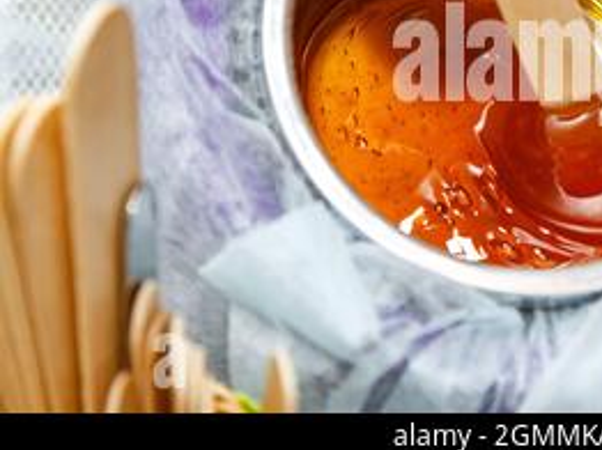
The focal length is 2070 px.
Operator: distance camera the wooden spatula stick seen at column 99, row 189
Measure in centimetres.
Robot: 40.5 centimeters.
